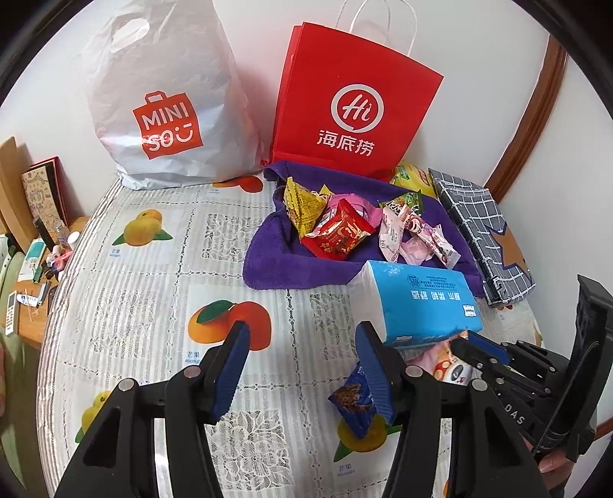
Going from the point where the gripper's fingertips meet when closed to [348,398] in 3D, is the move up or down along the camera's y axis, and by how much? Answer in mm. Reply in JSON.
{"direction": "down", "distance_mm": 85}

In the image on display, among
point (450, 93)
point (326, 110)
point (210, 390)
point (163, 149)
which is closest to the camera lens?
point (210, 390)

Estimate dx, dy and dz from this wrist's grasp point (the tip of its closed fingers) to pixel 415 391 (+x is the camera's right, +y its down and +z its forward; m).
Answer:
(0.038, 0.007, -0.067)

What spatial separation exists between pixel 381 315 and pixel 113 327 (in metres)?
0.266

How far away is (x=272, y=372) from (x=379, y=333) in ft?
0.340

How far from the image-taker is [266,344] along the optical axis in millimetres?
215

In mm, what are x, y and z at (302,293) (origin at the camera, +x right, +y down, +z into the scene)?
(0, 30, 259)

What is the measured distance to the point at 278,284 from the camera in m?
0.250

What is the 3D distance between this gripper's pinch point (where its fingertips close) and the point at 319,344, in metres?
0.108

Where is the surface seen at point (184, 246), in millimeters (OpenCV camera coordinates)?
(-142, -24, 258)

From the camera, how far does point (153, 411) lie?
0.198 feet

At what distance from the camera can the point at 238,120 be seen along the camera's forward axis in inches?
10.80

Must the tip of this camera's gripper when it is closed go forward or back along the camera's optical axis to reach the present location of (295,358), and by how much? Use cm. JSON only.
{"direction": "forward", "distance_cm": 8.3}

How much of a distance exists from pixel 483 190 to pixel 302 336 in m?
0.604

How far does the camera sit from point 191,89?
197 mm

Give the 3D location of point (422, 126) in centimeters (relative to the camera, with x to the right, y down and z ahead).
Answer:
(28.3, -32.9, 42.9)

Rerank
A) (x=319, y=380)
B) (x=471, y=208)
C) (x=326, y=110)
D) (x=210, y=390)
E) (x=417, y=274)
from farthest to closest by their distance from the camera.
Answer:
(x=471, y=208)
(x=326, y=110)
(x=417, y=274)
(x=319, y=380)
(x=210, y=390)

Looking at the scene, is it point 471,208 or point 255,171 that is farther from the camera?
point 471,208

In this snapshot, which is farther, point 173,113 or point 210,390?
point 173,113

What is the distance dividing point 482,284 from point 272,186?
0.404 metres

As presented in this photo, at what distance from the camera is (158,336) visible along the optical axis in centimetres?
19.0

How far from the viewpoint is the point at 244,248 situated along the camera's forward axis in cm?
27.9

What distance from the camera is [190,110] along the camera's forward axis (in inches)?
8.81

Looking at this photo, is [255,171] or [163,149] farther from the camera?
[255,171]

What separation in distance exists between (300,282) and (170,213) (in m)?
0.205

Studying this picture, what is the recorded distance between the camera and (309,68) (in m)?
0.238

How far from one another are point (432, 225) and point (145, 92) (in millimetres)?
514
